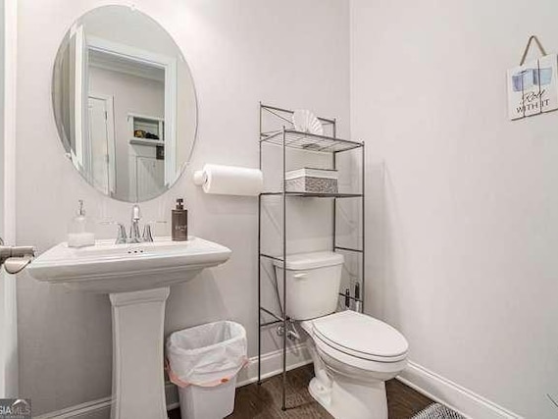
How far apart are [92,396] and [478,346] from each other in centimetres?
176

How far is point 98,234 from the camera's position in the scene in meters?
1.28

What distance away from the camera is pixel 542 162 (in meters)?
1.12

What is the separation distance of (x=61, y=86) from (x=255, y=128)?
0.90m

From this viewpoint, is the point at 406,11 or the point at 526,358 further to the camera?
the point at 406,11

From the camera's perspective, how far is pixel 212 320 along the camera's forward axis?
4.99 ft

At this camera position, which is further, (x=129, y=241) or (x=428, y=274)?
(x=428, y=274)

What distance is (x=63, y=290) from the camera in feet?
3.97

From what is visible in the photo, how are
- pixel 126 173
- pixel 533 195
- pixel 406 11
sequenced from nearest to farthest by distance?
1. pixel 533 195
2. pixel 126 173
3. pixel 406 11

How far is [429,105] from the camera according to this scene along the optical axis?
1521 mm

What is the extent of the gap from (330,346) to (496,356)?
0.74m

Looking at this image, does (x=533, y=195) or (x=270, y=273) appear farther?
(x=270, y=273)

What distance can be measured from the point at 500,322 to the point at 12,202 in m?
2.06

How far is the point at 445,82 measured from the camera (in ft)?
4.74

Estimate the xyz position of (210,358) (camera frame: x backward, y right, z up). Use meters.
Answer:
(-1.23, -0.29, -0.64)

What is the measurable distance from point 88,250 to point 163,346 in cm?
55

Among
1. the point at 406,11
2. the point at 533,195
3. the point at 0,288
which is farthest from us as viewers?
the point at 406,11

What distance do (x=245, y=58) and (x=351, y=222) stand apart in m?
1.24

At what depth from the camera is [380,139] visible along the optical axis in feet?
5.92

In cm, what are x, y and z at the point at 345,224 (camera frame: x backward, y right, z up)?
(-200, 47, -10)

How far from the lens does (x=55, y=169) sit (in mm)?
1204

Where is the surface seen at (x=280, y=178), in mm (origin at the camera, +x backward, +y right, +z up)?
(-1751, 14, 193)

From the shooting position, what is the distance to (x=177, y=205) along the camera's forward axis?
136 cm
